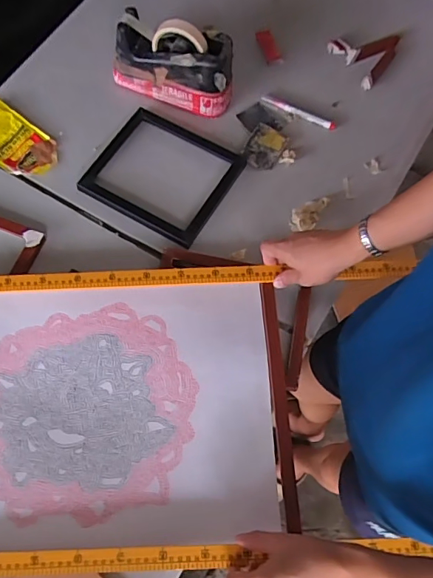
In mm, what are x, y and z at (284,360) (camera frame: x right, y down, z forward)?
(96, 105, 641)

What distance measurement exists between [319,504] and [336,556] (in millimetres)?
887

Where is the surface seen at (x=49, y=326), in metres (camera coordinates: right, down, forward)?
(-0.243, 0.056, 0.627)

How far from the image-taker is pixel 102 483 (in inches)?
21.39

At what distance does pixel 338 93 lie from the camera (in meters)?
0.869

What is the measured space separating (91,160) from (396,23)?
2.101 feet

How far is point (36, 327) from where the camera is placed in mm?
625

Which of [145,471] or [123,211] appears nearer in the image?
[145,471]

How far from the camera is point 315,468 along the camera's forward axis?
1026mm

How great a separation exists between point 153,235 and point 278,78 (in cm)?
40.0

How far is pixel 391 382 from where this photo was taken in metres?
0.441

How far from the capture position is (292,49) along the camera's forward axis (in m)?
0.907

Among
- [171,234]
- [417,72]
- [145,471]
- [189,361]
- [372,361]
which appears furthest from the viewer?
[417,72]

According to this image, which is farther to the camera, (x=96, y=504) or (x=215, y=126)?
(x=215, y=126)

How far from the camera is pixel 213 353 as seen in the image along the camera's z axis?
625 millimetres

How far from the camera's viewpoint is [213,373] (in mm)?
615

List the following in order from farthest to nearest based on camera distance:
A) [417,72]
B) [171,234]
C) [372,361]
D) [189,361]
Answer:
[417,72] > [171,234] > [189,361] > [372,361]

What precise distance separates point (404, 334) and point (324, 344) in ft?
1.068

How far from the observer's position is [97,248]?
27.34 inches

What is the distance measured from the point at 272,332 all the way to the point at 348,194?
28.5 centimetres

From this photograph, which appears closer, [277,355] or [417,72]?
[277,355]

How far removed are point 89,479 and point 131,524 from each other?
0.079 m

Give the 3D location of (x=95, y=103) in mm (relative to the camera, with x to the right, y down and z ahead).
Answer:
(-228, -338, 860)
